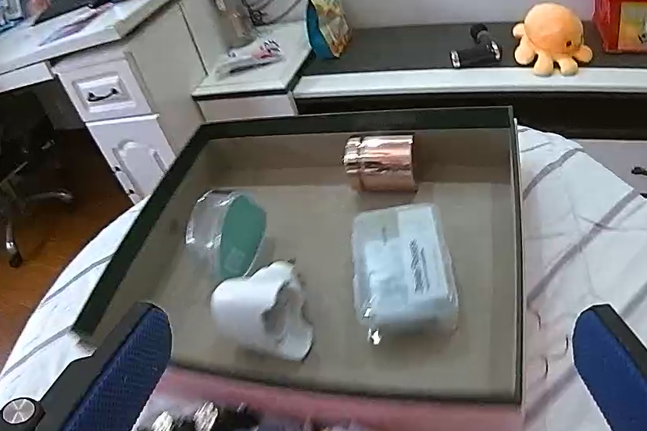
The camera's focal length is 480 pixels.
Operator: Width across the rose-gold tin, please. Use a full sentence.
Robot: A grasp on the rose-gold tin requires a jaw opening of about 54 millimetres.
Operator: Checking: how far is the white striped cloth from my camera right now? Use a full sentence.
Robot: As far as I can tell, the white striped cloth is 290 millimetres from the camera.
